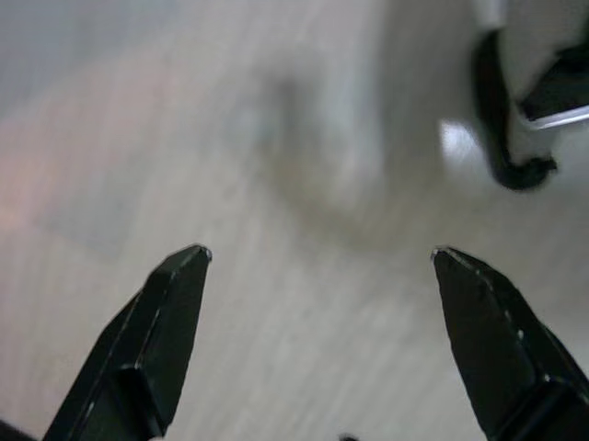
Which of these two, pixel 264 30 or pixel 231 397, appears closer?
pixel 264 30

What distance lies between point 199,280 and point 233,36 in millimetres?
441

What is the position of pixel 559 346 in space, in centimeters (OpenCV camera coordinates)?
(4.9, 2.4, 7.0)

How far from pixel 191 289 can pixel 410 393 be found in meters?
0.53

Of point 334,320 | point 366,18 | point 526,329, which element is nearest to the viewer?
point 526,329

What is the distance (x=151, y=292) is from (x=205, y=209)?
0.47m

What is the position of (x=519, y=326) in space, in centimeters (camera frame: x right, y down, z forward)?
(4.3, 2.1, 7.3)

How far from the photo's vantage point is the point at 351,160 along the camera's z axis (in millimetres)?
480

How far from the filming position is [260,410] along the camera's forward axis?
23.31 inches

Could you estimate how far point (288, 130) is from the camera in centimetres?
48.2

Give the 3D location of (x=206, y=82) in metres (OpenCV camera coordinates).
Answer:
(-0.117, -0.178, 0.483)

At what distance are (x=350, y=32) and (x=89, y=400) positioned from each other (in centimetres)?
46.8

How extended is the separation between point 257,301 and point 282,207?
0.15 m

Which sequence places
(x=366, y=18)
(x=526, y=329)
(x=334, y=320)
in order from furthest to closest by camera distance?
1. (x=334, y=320)
2. (x=366, y=18)
3. (x=526, y=329)

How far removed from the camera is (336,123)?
472 mm

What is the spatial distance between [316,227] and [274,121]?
0.15m

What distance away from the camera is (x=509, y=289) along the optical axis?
8.1 centimetres

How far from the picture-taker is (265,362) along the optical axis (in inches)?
22.45

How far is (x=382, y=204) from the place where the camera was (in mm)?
488

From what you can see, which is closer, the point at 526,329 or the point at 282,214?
the point at 526,329

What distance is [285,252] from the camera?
52.6 cm

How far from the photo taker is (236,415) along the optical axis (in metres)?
0.60

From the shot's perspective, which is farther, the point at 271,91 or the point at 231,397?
the point at 231,397
